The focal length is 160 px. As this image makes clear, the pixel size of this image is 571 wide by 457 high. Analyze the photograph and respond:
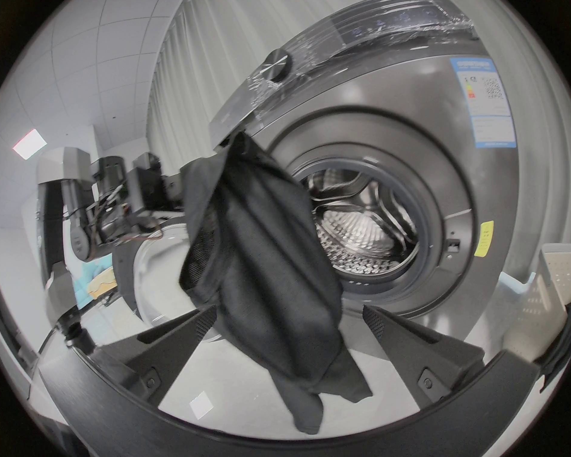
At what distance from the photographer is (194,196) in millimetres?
136

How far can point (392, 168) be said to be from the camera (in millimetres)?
186

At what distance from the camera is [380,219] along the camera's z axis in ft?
1.667

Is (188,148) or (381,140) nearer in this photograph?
(381,140)

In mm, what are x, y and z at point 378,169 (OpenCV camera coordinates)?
(133, -86, 197)

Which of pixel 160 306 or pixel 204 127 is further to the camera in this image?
pixel 204 127

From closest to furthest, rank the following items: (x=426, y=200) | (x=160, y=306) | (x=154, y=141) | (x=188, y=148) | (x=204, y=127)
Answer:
(x=426, y=200), (x=160, y=306), (x=204, y=127), (x=188, y=148), (x=154, y=141)

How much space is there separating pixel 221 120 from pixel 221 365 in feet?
3.100

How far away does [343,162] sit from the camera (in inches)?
8.84

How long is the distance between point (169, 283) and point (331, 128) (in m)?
0.490

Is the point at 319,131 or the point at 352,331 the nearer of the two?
the point at 319,131

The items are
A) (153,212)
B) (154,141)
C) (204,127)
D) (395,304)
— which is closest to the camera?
(153,212)

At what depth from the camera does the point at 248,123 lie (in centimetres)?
28.6

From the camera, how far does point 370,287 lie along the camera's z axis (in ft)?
1.113

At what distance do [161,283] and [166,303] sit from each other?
0.218 feet

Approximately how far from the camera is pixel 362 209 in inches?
21.19

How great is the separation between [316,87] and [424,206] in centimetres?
23.4

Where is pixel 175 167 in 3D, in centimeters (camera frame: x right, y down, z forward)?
(-163.0, -91.0, 192.9)

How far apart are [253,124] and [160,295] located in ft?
1.565

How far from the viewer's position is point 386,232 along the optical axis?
0.518 metres

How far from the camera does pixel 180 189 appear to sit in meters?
0.151

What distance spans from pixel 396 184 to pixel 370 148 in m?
0.064

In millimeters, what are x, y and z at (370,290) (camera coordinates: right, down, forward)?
(201, 147, 325)
